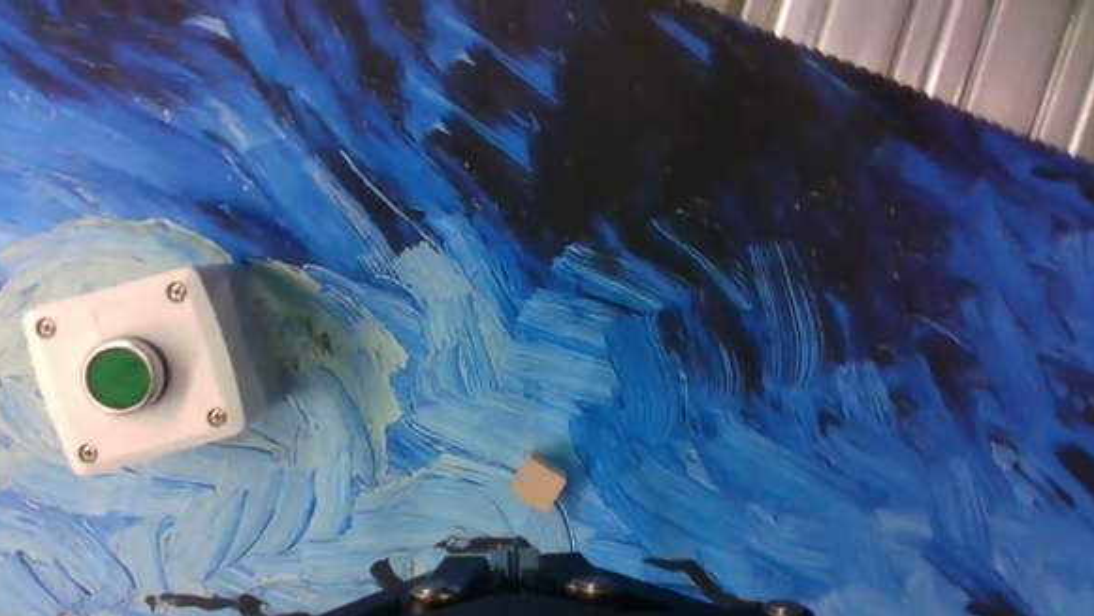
**Find the green round button in the camera frame (x right, y down, z forward) and report its coordinates in mm.**
(-150, 17, 313)

